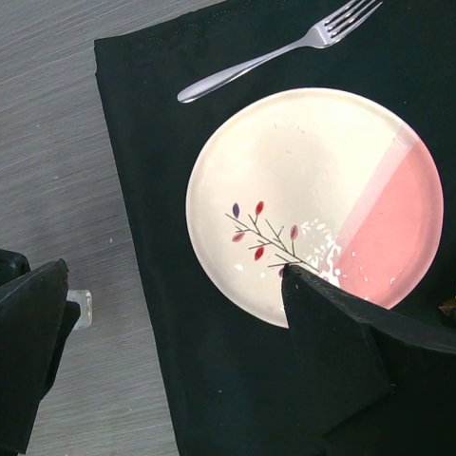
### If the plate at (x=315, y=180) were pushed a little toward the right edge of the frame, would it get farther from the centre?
yes

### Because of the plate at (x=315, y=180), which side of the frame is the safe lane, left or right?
left

